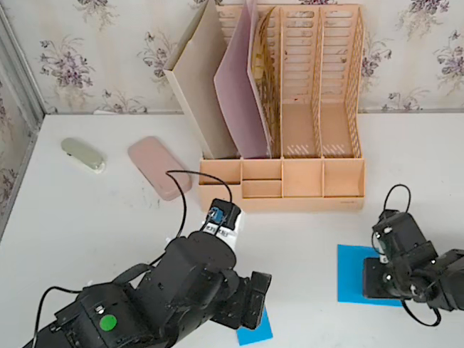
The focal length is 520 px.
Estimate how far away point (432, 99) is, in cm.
125.4
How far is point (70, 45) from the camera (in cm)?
113.7
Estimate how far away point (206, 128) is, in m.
0.98
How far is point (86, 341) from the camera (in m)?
0.46
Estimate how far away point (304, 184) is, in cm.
104.5
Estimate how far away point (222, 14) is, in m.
1.09
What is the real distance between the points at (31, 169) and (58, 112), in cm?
19.2
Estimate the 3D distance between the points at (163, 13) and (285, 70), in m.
0.30
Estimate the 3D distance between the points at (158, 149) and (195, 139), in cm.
16.5
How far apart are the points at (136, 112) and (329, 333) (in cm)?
70.0
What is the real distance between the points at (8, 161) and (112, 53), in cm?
32.7
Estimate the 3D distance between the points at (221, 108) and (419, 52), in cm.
50.5
